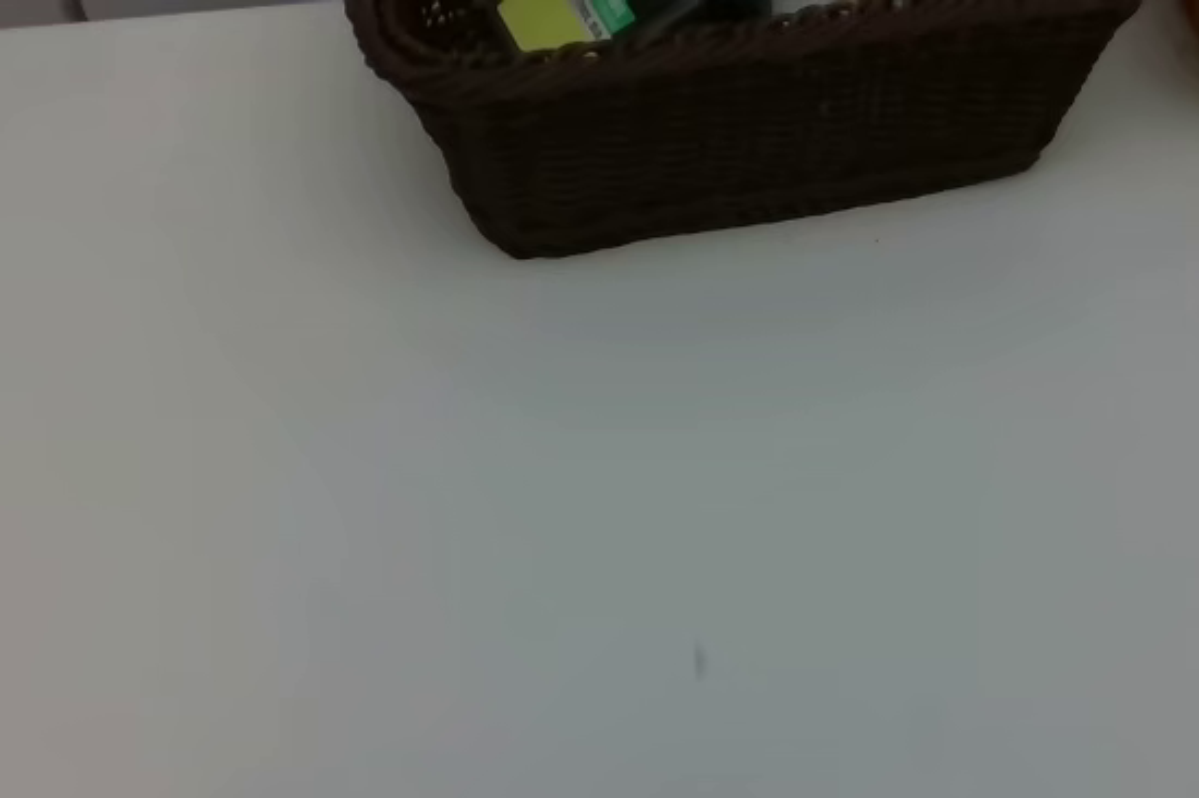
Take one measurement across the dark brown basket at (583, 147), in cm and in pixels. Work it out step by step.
Actual span ~ 24.8 cm
Opposite edges: (426, 128), (1056, 128)
Apparent span = 1056 - 426 = 630 px
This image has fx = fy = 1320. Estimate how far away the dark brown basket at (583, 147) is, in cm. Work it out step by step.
Distance = focal length * actual span / apparent span = 1320 * 24.8 / 630 = 52.0 cm
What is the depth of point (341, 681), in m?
0.42
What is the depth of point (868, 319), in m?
0.51
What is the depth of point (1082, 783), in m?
0.40
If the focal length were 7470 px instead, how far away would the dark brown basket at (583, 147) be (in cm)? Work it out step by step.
Distance = focal length * actual span / apparent span = 7470 * 24.8 / 630 = 294.1 cm
